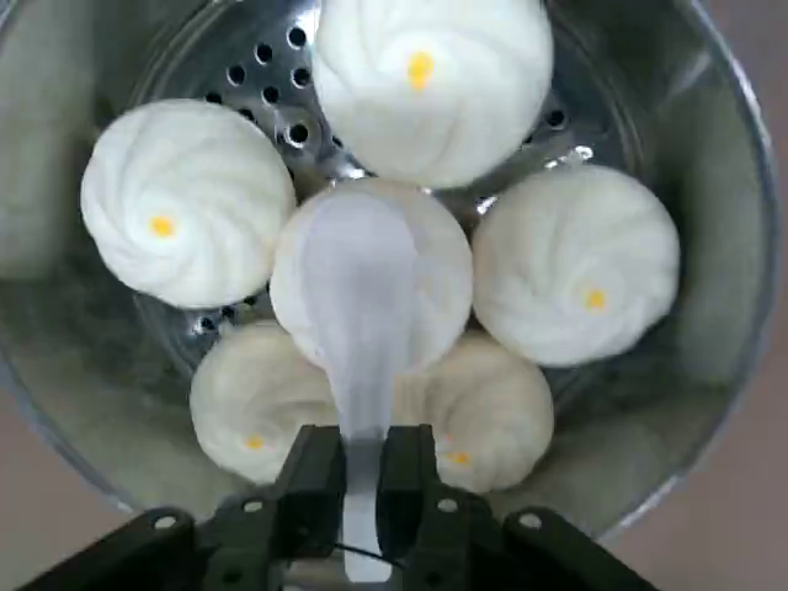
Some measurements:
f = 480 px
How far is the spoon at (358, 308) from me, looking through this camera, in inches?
Its depth is about 5.5 in.
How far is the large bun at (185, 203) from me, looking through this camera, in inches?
Its depth is about 6.4 in.
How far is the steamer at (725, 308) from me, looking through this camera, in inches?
Its depth is about 6.0 in.
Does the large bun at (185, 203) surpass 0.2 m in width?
no
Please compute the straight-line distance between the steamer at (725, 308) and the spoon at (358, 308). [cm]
Best guess: 11.7 cm.
